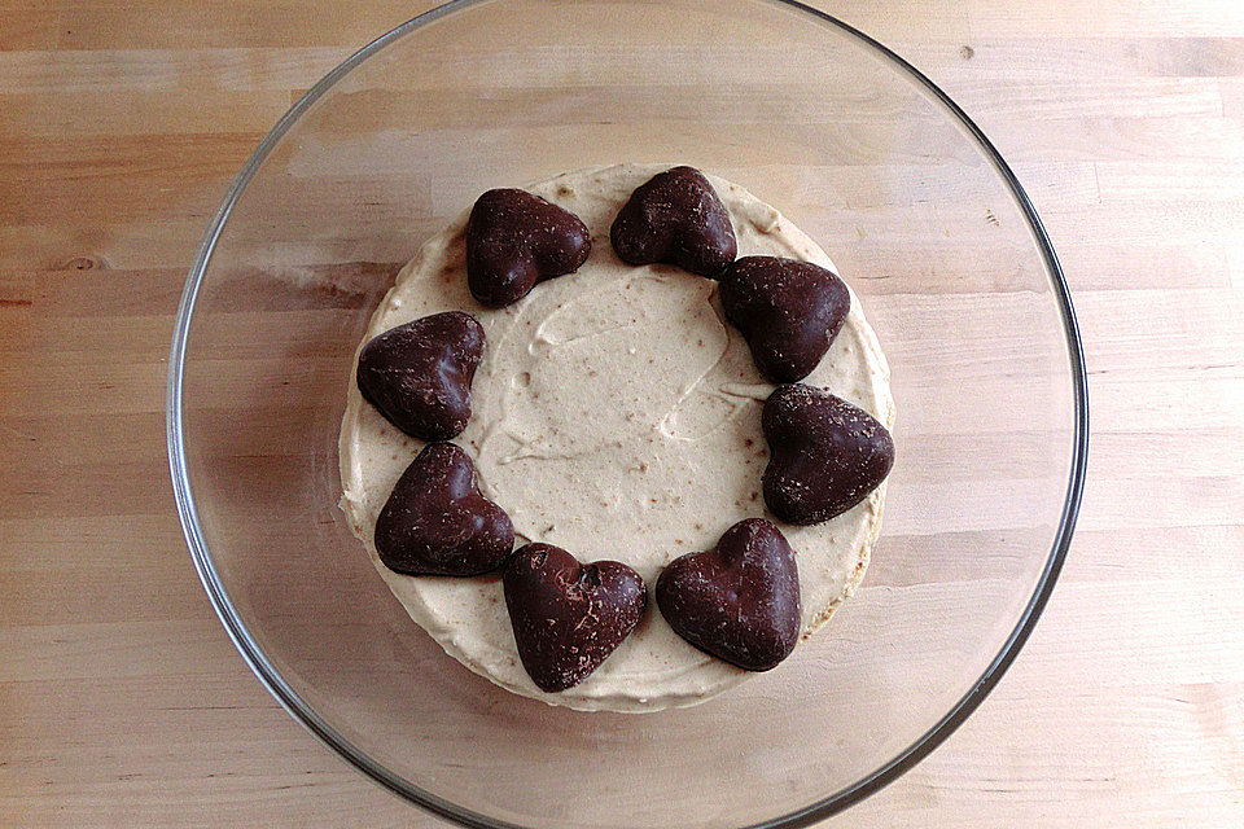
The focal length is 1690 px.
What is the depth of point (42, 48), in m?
0.648
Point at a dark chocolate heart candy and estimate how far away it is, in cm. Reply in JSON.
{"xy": [569, 612], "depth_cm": 54.8}
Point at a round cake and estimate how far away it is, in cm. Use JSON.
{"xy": [616, 437], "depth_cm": 58.6}
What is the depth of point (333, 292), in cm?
62.6
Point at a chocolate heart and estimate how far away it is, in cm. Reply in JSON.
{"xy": [736, 597], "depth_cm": 55.4}
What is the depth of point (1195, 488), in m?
0.646
